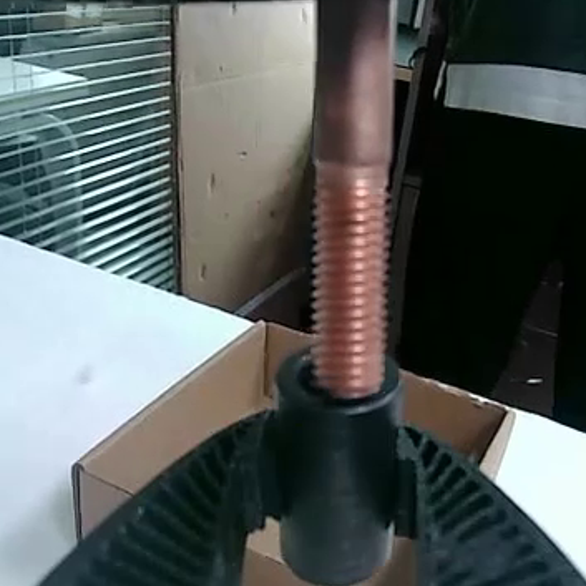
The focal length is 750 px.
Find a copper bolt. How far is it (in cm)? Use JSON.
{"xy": [354, 29], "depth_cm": 10.2}
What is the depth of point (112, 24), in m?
1.001
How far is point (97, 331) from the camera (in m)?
0.497
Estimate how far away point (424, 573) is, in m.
0.096
